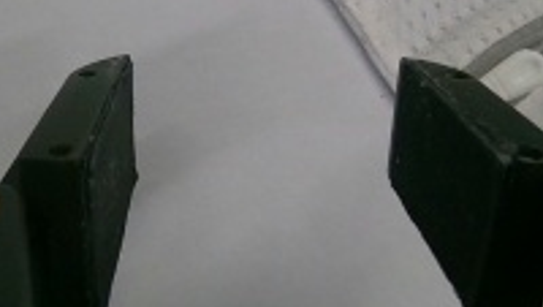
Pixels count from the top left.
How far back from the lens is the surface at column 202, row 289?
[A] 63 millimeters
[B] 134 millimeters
B
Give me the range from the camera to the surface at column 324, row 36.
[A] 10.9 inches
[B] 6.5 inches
B
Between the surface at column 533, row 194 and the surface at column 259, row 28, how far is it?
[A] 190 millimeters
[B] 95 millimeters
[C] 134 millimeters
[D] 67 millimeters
B
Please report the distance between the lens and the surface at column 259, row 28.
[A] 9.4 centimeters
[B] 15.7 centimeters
B
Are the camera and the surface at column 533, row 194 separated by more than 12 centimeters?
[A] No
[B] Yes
A
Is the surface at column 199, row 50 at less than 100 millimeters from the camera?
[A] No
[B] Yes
A
